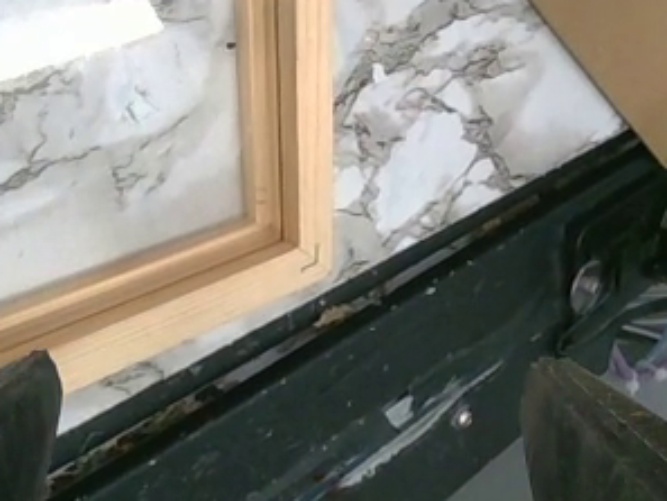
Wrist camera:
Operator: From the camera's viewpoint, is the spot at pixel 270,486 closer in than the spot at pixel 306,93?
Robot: no
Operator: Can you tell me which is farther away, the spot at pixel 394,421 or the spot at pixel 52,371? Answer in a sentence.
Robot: The farther one is the spot at pixel 394,421.
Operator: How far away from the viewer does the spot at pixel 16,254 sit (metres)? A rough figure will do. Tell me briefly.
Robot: 0.22 m or so.
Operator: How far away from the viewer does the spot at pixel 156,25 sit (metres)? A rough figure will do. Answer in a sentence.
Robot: It's 0.23 m away.
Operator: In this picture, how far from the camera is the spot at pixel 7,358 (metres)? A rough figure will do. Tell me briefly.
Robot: Approximately 0.22 m.
